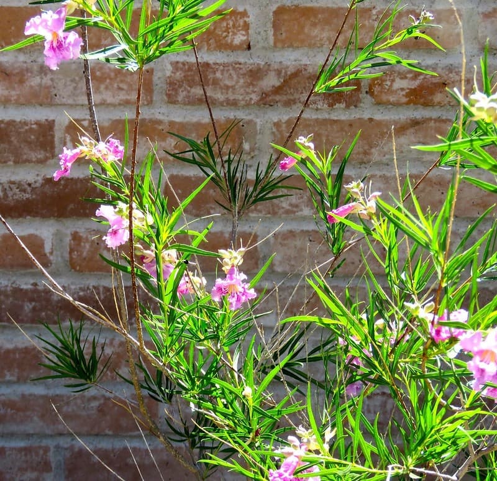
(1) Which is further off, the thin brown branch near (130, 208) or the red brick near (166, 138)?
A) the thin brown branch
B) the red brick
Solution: B
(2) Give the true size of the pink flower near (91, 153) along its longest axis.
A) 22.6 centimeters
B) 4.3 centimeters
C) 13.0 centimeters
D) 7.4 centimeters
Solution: D
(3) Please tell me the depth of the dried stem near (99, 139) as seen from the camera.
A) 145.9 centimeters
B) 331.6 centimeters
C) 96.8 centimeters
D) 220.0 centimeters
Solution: C
